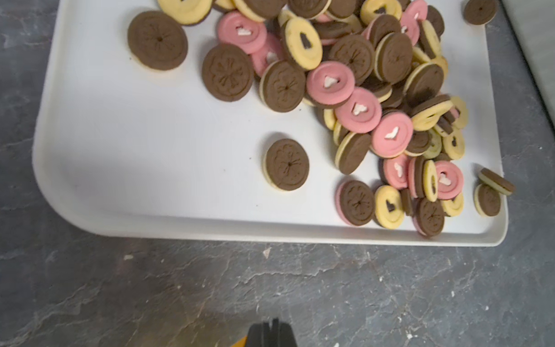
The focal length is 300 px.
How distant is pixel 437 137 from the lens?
27.6 cm

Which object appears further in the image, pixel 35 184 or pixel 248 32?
pixel 248 32

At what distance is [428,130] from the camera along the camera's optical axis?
0.249m

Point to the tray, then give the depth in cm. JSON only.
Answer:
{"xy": [134, 150], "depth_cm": 15.2}

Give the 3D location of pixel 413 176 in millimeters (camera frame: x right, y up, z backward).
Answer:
(106, -2, -241)

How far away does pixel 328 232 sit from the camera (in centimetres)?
20.9

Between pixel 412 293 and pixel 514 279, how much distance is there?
0.526 feet

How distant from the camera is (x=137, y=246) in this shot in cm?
14.9

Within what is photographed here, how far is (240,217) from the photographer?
177 millimetres

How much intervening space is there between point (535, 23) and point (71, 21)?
0.510 metres

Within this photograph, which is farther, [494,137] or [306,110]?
[494,137]

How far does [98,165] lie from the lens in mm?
143

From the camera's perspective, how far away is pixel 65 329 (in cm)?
13.0

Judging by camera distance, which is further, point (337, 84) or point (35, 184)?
point (337, 84)

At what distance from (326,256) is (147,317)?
0.116 m

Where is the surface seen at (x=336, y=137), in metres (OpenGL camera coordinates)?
(0.041, 0.023, -0.212)

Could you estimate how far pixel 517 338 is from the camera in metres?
0.311

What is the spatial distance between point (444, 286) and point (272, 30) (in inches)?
9.46
